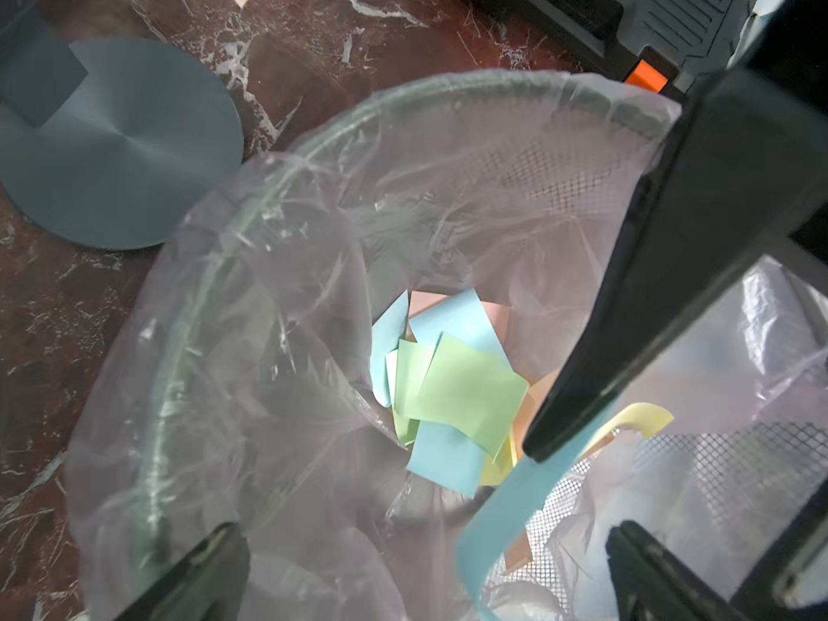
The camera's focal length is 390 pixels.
Query: What's the along-axis gap between the gripper tips and the pink sticky note located at (422, 300)?
Result: 0.191 m
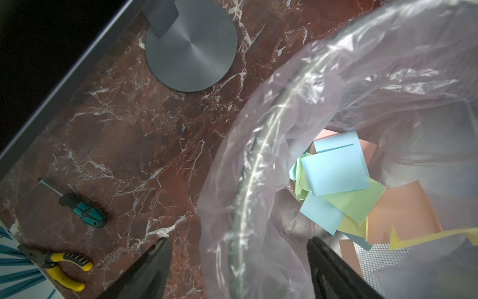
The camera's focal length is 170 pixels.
Query: What's the along-axis gap between the gripper tips and the teal-handled screwdriver located at (90, 214)?
Result: 0.172 m
